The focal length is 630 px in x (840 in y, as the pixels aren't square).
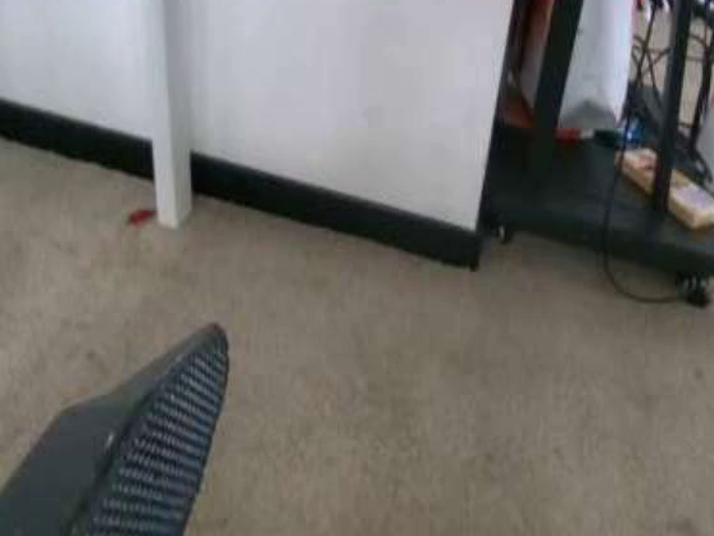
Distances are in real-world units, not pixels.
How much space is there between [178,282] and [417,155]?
1.130 feet

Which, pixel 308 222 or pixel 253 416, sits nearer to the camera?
pixel 253 416

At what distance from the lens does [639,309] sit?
35.82 inches

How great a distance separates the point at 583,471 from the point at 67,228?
703 millimetres

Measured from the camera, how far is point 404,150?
34.94 inches

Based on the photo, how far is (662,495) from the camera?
0.658 metres

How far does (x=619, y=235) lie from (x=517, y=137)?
0.251 m

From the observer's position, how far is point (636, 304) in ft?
3.020

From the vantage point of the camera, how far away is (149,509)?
9.1 cm

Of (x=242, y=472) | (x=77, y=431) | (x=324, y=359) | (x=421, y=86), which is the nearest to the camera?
(x=77, y=431)

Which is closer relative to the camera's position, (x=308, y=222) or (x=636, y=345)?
(x=636, y=345)

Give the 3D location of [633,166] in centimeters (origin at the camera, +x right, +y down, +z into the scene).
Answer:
(49.1, -13.4, 105.2)

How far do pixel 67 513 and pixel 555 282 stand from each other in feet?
3.023

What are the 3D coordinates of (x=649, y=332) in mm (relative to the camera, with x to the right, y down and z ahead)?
(431, 72, 871)

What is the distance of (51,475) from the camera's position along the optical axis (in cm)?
8.4

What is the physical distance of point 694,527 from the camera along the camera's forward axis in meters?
0.630

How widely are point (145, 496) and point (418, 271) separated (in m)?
0.828

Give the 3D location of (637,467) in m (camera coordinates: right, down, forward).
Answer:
(0.325, 0.174, 0.685)

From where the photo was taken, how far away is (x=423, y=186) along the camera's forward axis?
0.902 m

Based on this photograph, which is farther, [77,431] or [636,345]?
[636,345]

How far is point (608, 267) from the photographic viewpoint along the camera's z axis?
3.218 ft

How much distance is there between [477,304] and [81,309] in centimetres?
50.1

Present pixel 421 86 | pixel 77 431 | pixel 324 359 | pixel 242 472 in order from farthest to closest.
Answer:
pixel 421 86 > pixel 324 359 > pixel 242 472 > pixel 77 431
